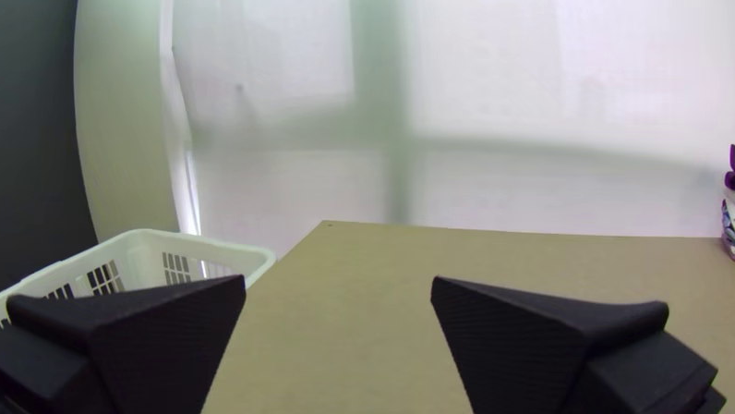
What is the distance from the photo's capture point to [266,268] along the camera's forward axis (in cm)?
44.4

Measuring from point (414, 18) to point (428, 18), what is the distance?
0.03m

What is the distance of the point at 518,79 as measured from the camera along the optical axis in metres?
0.54

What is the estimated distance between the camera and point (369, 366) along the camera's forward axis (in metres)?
0.26

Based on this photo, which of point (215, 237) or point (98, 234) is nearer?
point (215, 237)

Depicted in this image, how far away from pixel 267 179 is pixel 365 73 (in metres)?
0.32

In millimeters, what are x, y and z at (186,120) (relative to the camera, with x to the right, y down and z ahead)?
(-453, -220, 692)

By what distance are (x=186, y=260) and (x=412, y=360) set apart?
49.6 cm

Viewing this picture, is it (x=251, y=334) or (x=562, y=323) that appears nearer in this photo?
(x=562, y=323)

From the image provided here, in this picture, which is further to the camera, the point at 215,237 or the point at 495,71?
the point at 215,237

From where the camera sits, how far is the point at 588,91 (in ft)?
1.66

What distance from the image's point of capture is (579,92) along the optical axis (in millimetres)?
513

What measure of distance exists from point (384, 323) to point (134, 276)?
0.59 m

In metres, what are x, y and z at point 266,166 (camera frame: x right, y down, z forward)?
(-0.227, -0.091, 0.689)

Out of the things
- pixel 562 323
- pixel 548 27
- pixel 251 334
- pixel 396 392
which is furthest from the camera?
pixel 548 27

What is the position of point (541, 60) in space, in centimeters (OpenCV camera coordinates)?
(35.2, -28.5, 51.5)

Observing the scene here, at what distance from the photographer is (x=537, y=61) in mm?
518

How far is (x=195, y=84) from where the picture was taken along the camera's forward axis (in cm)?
65.8

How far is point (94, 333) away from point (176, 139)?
0.83 m

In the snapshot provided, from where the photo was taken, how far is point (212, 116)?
0.68 meters

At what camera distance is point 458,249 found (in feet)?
1.56

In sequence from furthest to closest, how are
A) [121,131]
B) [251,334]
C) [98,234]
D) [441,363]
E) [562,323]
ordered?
[98,234], [121,131], [251,334], [441,363], [562,323]

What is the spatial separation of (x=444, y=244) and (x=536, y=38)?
445 mm
